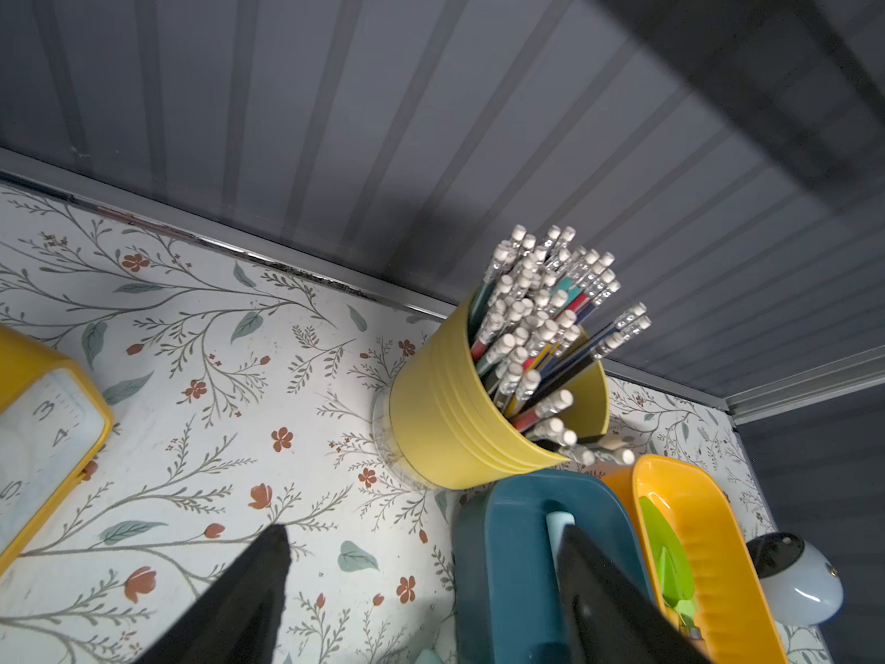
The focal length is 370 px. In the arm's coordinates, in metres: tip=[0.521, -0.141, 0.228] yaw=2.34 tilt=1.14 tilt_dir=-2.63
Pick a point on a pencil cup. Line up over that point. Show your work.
Pencil cup: at (448, 444)
Where the gripper would land: (268, 580)
Offset right in the image ≈ 0.075 m
Offset up in the image ≈ 0.066 m
Image right, in the arm's axes = (cos(yaw), sin(yaw)) = (cos(2.34), sin(2.34)) = (-0.696, 0.718)
Image up, in the arm's axes = (-sin(yaw), cos(yaw)) = (-0.718, -0.696)
Move = offset right × image right + offset up × image up = 0.075 × (-0.696, 0.718) + 0.066 × (-0.718, -0.696) = (-0.100, 0.008) m
Target = tip + move = (0.521, -0.141) + (-0.100, 0.008) = (0.421, -0.133) m
Length of the move = √((-0.100)² + 0.008²) = 0.100 m
Lined up before moving (within 0.02 m)? 0.100 ≥ 0.02, so no
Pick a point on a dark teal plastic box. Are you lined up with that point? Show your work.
Dark teal plastic box: at (511, 626)
Where the gripper would land: (268, 580)
Offset right in the image ≈ 0.196 m
Offset up in the image ≈ -0.025 m
Image right, in the arm's axes = (cos(yaw), sin(yaw)) = (cos(2.34), sin(2.34)) = (-0.696, 0.718)
Image up, in the arm's axes = (-sin(yaw), cos(yaw)) = (-0.718, -0.696)
Move = offset right × image right + offset up × image up = 0.196 × (-0.696, 0.718) + (-0.025) × (-0.718, -0.696) = (-0.118, 0.158) m
Target = tip + move = (0.521, -0.141) + (-0.118, 0.158) = (0.403, 0.017) m
Length of the move = √((-0.118)² + 0.158²) = 0.197 m
Lined up (within 0.02 m)? 0.197 ≥ 0.02, so no
